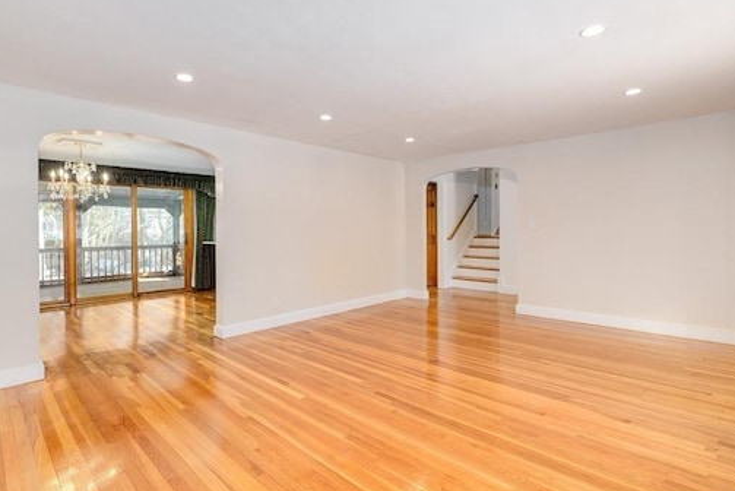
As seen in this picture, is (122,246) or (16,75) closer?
(16,75)

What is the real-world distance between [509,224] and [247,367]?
577cm

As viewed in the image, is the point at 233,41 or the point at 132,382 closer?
the point at 233,41

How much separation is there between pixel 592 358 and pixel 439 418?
2107 mm

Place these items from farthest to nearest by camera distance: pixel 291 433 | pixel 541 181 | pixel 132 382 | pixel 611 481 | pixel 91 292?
pixel 91 292, pixel 541 181, pixel 132 382, pixel 291 433, pixel 611 481

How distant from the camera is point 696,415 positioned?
2760mm

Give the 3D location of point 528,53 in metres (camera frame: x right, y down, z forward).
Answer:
(1.08, -1.30, 2.63)

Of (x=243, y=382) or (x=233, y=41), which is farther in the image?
(x=243, y=382)

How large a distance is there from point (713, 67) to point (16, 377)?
6.06m

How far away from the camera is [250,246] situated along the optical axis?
4.74 metres

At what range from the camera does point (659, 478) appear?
2.08 meters

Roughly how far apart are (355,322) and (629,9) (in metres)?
4.31

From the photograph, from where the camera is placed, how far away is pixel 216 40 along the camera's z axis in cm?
232

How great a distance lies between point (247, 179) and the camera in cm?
470

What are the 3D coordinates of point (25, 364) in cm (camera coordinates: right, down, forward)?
(-291, 101, 315)

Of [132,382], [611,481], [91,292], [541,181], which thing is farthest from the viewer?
[91,292]

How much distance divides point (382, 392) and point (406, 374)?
432 mm

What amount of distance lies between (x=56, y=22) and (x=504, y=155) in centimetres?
548

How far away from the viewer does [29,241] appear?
315 cm

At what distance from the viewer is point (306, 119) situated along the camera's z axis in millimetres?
4106

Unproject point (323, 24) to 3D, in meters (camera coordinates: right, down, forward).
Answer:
(-0.26, -1.28, 2.17)

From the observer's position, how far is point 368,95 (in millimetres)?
3399

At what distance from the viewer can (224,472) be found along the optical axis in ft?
6.71
